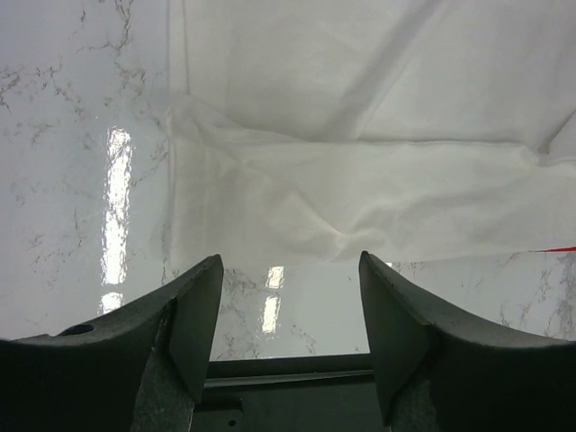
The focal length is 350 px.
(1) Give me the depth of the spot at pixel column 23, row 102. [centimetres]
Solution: Approx. 23.1 cm.
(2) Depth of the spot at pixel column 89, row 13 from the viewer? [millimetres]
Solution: Approx. 232 mm.
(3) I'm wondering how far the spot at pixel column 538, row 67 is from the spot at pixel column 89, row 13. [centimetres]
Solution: Approx. 40.4 cm.
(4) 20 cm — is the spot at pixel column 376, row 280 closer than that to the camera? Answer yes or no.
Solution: Yes.
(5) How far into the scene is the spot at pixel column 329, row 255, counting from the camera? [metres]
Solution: Approx. 0.324 m.
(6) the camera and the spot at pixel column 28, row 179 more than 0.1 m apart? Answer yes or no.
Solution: Yes.
